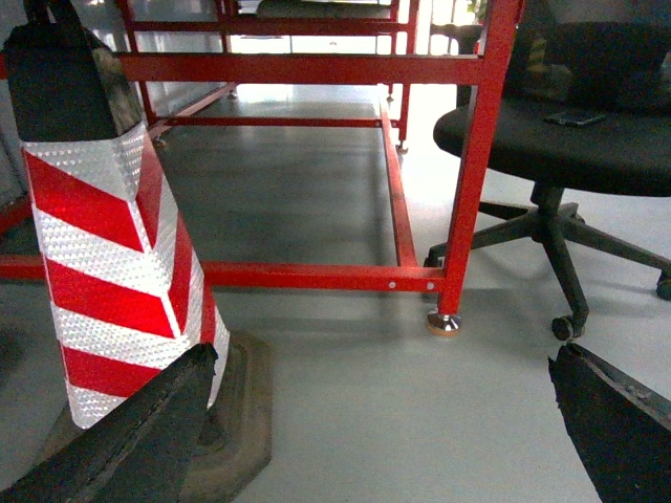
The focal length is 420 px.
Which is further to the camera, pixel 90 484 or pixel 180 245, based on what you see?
pixel 180 245

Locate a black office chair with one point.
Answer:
(566, 137)

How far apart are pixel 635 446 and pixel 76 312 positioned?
611 mm

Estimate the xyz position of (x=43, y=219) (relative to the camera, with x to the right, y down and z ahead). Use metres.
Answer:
(-0.348, -0.048, 0.487)

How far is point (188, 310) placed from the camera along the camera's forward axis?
615 millimetres

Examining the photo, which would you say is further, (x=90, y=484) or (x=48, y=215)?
(x=48, y=215)

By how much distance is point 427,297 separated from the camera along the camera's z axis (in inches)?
42.02

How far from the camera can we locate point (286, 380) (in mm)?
830

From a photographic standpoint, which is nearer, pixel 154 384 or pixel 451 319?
pixel 154 384

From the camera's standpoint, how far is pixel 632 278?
1.137m

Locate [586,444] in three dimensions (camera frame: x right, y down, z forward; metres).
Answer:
(0.051, 0.039, 0.087)

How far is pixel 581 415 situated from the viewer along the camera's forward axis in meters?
0.087

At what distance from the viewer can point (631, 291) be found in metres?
1.084

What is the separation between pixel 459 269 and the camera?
87.0 cm

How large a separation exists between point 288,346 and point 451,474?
0.410 m

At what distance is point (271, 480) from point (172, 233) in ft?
1.353

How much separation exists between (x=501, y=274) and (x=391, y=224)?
402mm

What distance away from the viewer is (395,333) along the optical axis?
0.951 metres
